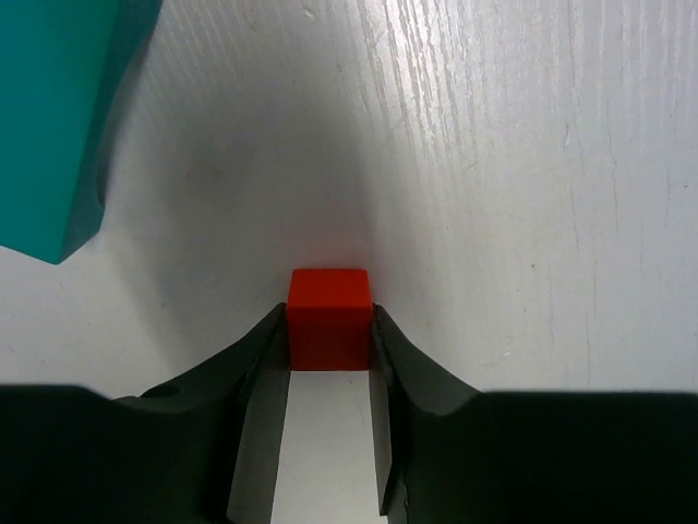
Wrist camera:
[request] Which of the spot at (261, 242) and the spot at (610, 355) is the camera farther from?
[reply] The spot at (610, 355).
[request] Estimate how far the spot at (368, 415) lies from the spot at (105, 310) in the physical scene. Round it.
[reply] 4 in.
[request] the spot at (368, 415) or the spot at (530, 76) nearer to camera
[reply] The spot at (530, 76).
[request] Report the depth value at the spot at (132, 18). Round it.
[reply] 4 in.
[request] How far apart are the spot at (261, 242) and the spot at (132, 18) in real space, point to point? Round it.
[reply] 3 in.
